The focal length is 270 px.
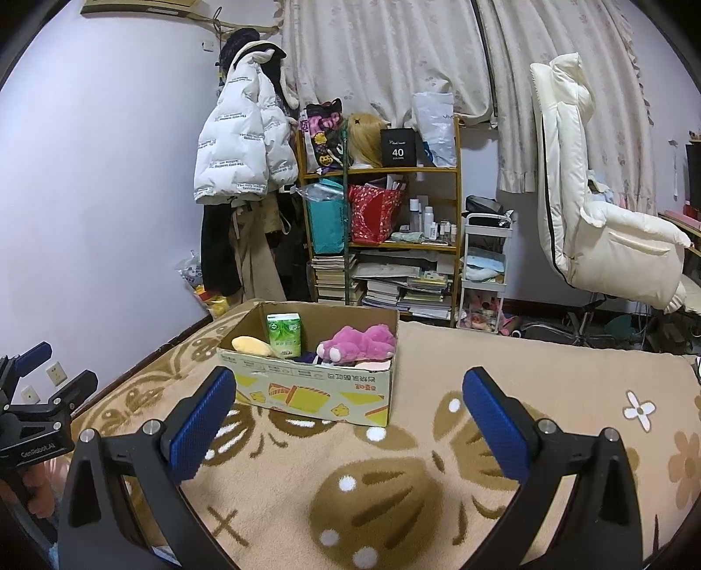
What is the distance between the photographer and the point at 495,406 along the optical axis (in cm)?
7.8

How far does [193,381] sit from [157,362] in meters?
0.175

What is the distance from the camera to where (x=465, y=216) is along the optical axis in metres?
0.958

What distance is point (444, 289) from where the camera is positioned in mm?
1184

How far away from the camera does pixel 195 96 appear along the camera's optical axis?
3.373 feet

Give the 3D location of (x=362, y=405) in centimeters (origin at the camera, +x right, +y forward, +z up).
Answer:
(1.7, 32.4, -14.6)

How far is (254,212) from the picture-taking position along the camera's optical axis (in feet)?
3.813

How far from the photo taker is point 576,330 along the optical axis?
0.871 meters

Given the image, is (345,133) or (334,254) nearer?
(345,133)

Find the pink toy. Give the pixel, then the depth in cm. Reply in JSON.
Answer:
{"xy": [356, 343], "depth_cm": 37.1}

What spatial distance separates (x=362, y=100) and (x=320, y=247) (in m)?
0.761

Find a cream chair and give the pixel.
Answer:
[600, 219]

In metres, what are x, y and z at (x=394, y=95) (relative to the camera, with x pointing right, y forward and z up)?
(0.202, 0.975, 0.879)

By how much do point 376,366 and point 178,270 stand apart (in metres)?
1.184

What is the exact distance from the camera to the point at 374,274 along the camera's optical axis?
1235 millimetres

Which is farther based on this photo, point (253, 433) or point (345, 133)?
point (345, 133)

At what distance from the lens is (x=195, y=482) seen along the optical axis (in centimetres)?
25.0

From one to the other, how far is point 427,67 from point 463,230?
0.762 meters

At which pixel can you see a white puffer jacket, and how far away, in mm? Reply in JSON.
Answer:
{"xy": [242, 154], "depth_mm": 861}

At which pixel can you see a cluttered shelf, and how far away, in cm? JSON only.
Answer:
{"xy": [423, 247], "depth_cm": 109.1}

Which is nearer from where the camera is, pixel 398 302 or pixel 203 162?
pixel 203 162
